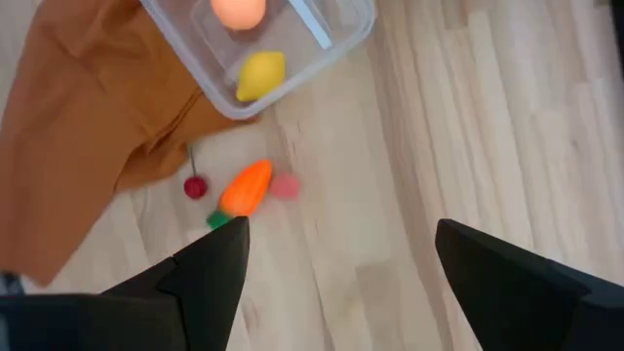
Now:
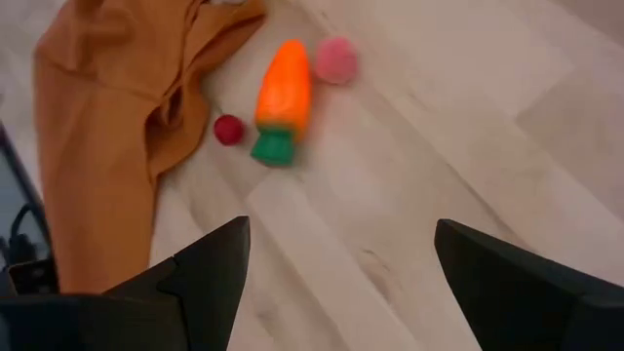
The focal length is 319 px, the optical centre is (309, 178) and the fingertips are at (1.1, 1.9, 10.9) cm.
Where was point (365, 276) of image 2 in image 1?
[242, 316]
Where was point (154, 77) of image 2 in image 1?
[152, 113]
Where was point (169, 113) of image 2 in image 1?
[153, 148]
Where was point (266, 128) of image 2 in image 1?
[225, 212]
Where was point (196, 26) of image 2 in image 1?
[201, 101]
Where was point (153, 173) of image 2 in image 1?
[120, 182]
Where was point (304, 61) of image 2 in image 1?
[268, 176]
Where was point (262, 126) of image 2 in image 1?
[222, 209]
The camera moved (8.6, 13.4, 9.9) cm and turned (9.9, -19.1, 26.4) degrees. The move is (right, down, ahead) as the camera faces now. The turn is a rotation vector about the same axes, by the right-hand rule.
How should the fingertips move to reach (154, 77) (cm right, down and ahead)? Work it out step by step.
In image 1: (152, 113)
Lens distortion: small
With the camera's turn undone = (152, 113) rotated by (-9.9, 19.1, -26.4) degrees = (268, 217)
Shift in y = 217 - 77 = 140 px
Pixels from centre = 217 - 178 = 39 px
Depth = (focal length · move down - pixels from centre · move ahead) / shift = (319 · 13.4 - 39 · 9.9) / 140 = (4274.6 - 386.1) / 140 = 3888.5 / 140 = 27.8 cm
Right of the camera = (x - centre x) · depth / focal length = (154 - 309) · 27.8 / 319 = -13.5 cm
Down from the camera = (y - centre y) · depth / focal length = (77 - 178) · 27.8 / 319 = -8.8 cm
From the fingertips = (right, down, depth) - fingertips = (-13.5, -8.8, 27.8) - (1.1, 1.9, 10.9) = (-14.6, -10.7, 16.9) cm
Between the fingers? no
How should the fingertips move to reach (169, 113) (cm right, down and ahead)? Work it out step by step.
In image 1: (153, 148)
Lens distortion: small
With the camera's turn undone = (153, 148) rotated by (-9.9, 19.1, -26.4) degrees = (280, 246)
Shift in y = 246 - 113 = 133 px
Pixels from centre = 246 - 178 = 68 px
Depth = (focal length · move down - pixels from centre · move ahead) / shift = (319 · 13.4 - 68 · 9.9) / 133 = (4274.6 - 673.2) / 133 = 3601.4 / 133 = 27.1 cm
Right of the camera = (x - centre x) · depth / focal length = (169 - 309) · 27.1 / 319 = -11.9 cm
Down from the camera = (y - centre y) · depth / focal length = (113 - 178) · 27.1 / 319 = -5.5 cm
From the fingertips = (right, down, depth) - fingertips = (-11.9, -5.5, 27.1) - (1.1, 1.9, 10.9) = (-13.0, -7.4, 16.2) cm
Between the fingers? no
